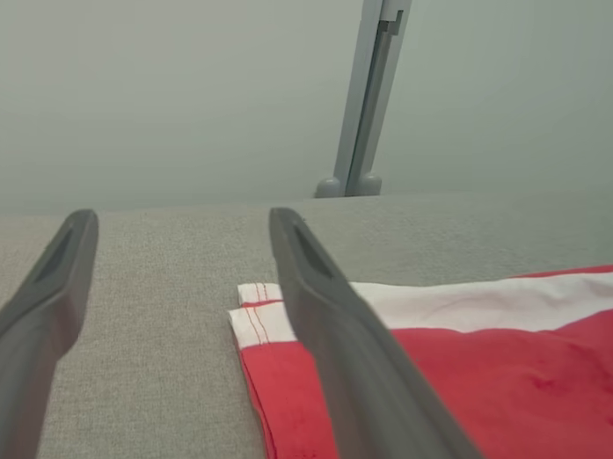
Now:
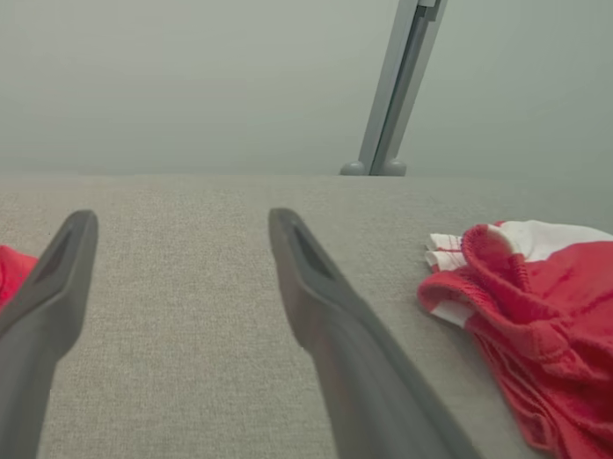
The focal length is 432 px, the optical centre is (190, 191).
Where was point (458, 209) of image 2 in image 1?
[435, 230]
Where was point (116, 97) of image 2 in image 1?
[83, 129]
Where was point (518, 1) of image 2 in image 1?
[478, 10]
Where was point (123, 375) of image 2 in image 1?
[81, 455]
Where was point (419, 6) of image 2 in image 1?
[382, 21]
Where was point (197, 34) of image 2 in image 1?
[161, 61]
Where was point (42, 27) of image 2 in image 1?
[1, 63]
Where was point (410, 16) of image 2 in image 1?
[373, 31]
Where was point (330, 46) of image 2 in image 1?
[296, 65]
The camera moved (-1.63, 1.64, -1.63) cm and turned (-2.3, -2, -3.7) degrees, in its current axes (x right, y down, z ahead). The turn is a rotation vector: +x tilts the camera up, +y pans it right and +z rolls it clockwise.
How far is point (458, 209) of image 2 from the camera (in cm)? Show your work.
Same point in image 1: (435, 230)
Lens distortion: small
Corrected for the turn = (435, 230) rotated by (2.3, 2, 3.7) degrees = (452, 230)
Disparity in y = 230 - 209 = 21 px
Pixels from centre = 230 - 191 = 39 px
Depth = (focal length × move down - pixels from centre × move ahead) / disparity = (432 × 1.64 - 39 × (-1.63)) / 21 = (708.48 - (-63.57)) / 21 = 772.05 / 21 = 36.8 cm
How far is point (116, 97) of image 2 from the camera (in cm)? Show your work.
Same point in image 1: (83, 129)
Lens distortion: small
Corrected for the turn = (83, 129) rotated by (2.3, 2, 3.7) degrees = (103, 105)
Disparity in x = 103 - 116 = -13 px
Pixels from centre = 103 - 190 = -87 px
Depth = (focal length × move right - pixels from centre × move ahead) / disparity = (432 × (-1.63) - (-87) × (-1.63)) / (-13) = (-704.16 - 141.81) / (-13) = -845.97 / (-13) = 65.1 cm
